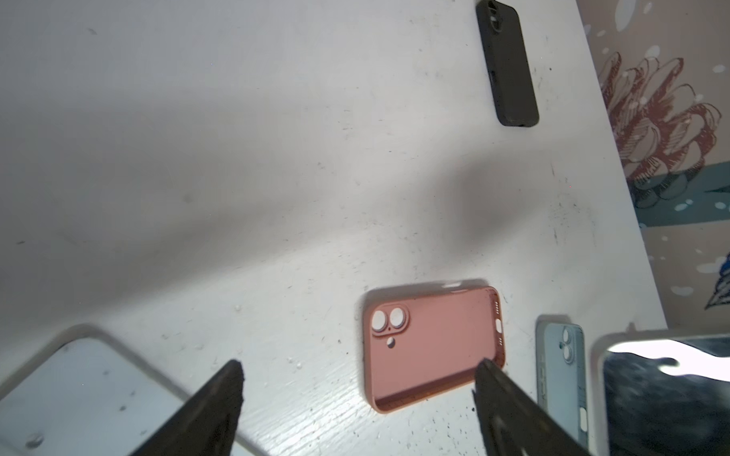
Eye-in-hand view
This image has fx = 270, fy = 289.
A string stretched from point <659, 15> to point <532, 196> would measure 399 millimeters.
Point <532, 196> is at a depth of 336 millimeters.
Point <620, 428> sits 134 millimeters from the camera.
